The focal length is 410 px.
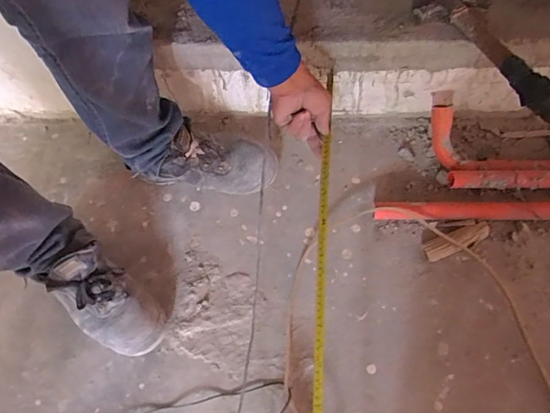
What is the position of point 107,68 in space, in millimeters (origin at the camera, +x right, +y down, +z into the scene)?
(-223, -184, 542)

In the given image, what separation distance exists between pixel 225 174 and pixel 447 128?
0.42m

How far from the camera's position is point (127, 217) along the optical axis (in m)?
0.82

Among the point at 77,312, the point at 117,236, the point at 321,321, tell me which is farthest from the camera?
the point at 117,236

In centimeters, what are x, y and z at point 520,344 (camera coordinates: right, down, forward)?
(40.8, 22.9, 67.5)

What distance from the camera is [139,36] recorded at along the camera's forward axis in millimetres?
550

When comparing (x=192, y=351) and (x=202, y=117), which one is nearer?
(x=192, y=351)

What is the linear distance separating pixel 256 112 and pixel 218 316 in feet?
1.38

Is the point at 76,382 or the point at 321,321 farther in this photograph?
the point at 76,382

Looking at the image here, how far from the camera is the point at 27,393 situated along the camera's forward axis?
687 mm

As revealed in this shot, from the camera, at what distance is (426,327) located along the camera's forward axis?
0.70 m

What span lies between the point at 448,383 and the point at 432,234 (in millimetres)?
254

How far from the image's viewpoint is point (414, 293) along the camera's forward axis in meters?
0.73

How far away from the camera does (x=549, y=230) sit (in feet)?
2.52

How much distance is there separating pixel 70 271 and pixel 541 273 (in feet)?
2.65

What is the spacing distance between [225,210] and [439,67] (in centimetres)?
47.1

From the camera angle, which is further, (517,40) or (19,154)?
(19,154)

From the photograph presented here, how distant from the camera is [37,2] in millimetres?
429

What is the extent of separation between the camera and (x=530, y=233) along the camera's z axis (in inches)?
29.95

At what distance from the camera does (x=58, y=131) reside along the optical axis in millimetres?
908

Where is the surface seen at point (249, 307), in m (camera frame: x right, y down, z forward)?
(-0.045, 0.180, 0.723)

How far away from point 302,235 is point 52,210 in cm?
42.0

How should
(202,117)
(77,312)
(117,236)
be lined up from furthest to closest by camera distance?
(202,117) → (117,236) → (77,312)
